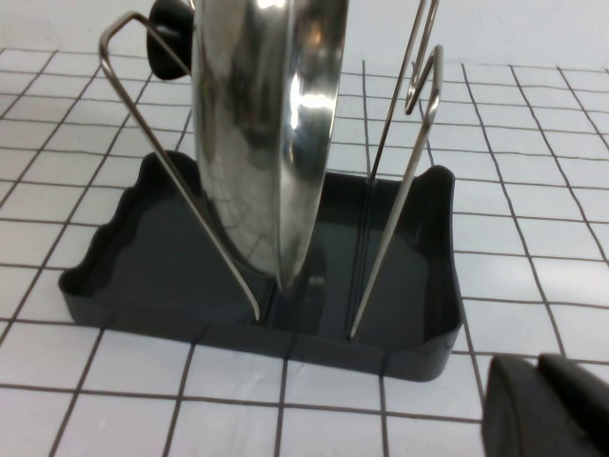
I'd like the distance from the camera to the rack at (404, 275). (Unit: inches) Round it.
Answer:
I'd say 14 inches.
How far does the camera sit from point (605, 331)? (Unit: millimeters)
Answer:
Roughly 337 millimeters from the viewpoint.
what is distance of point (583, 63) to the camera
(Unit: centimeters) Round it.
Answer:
Somewhere near 59 centimeters.
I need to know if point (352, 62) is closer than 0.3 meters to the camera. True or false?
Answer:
False
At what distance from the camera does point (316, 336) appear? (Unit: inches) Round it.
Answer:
About 11 inches.
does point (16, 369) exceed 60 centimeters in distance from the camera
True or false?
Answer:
False
